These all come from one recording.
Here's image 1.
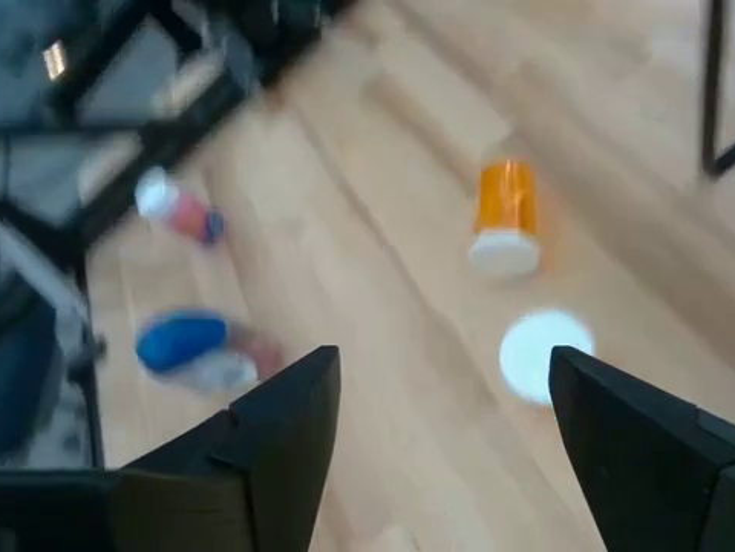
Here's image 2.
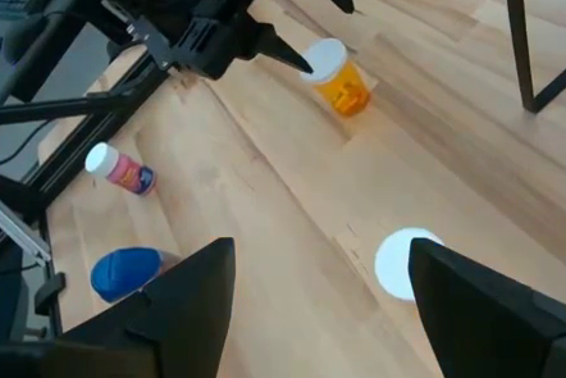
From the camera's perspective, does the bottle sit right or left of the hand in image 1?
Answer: left
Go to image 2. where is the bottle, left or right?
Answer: left
